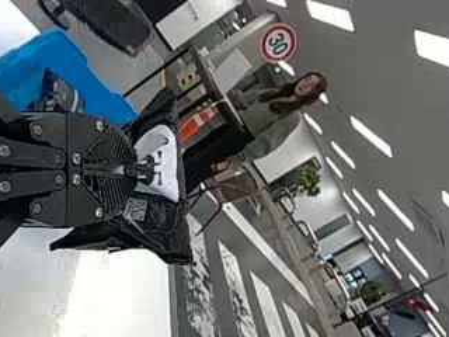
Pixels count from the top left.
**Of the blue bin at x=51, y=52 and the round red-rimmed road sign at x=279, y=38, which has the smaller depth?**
blue bin

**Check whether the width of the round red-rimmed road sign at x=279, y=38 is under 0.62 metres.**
Yes.

